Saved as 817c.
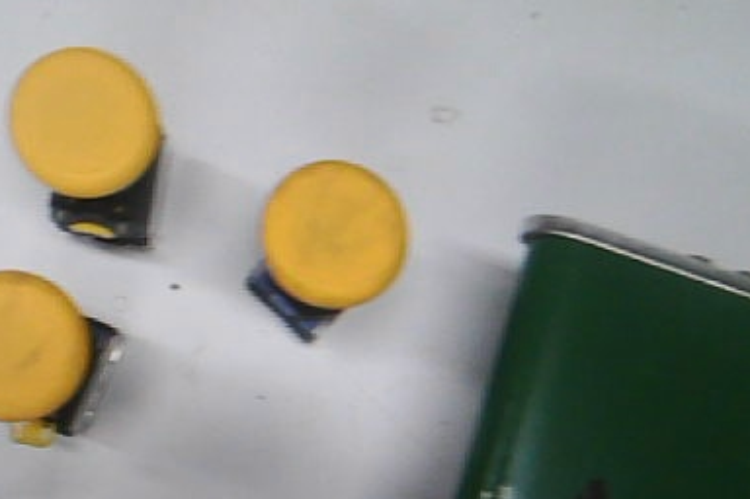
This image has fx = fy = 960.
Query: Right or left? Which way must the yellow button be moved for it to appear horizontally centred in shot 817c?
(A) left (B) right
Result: B
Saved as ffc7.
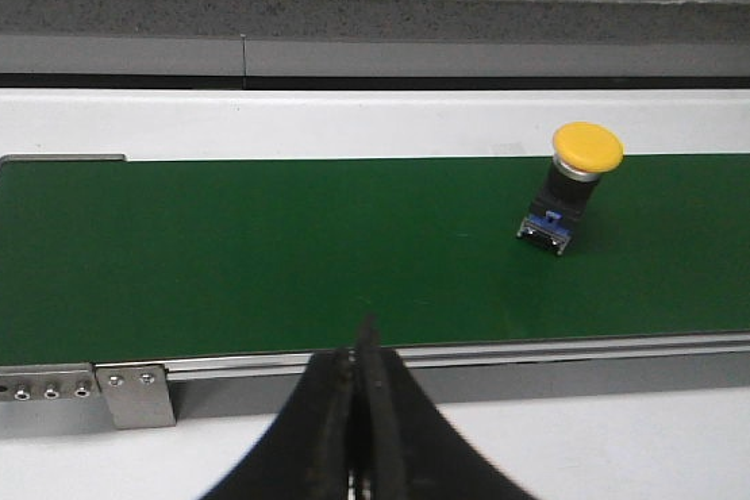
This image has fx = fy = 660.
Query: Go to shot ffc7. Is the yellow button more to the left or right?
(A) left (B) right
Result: B
